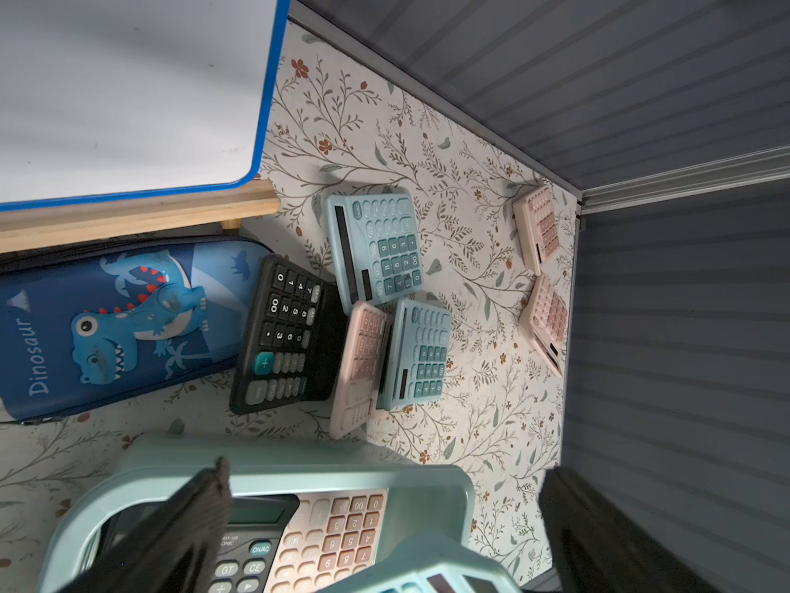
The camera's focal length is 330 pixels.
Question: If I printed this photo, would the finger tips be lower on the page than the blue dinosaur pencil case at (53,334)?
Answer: Yes.

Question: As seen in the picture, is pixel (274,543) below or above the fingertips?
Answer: In the picture, pixel (274,543) is below the fingertips.

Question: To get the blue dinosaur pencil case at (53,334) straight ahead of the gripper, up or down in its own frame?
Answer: It's down in the gripper's frame.

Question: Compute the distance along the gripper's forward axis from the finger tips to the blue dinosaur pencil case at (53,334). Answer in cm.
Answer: Around 12.6 cm forward.

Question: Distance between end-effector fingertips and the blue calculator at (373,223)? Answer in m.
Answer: Roughly 0.312 m.

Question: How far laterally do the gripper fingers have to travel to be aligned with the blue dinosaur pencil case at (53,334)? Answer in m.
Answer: Approximately 0.219 m to the left.

